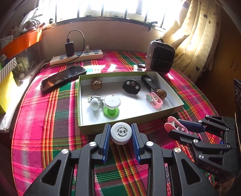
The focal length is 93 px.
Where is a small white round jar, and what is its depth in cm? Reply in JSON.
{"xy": [121, 133], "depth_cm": 10.9}
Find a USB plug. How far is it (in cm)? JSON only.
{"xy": [91, 98], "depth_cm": 19.7}
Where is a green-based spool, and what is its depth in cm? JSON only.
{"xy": [111, 106], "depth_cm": 16.7}
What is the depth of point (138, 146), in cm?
7.6
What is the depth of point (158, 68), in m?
0.329
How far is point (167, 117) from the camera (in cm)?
20.9
